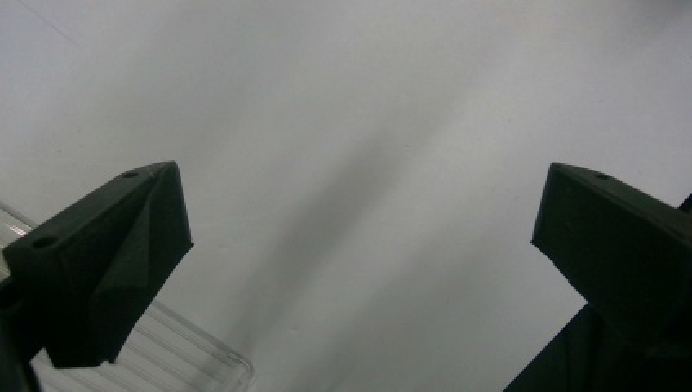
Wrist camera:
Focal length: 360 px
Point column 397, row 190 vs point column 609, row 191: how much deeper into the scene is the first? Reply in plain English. Depth difference is 0.103 m.
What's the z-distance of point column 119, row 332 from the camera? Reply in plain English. The depth is 0.066 m.
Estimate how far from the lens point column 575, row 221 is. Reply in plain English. Roughly 0.081 m from the viewpoint.
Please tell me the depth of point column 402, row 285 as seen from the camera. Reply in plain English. It's roughly 0.183 m from the lens.
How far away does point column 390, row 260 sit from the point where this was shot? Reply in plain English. The depth is 0.181 m.
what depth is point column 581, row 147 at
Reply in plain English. Close to 0.178 m.
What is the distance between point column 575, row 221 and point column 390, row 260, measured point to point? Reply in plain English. Best guess: 0.108 m.
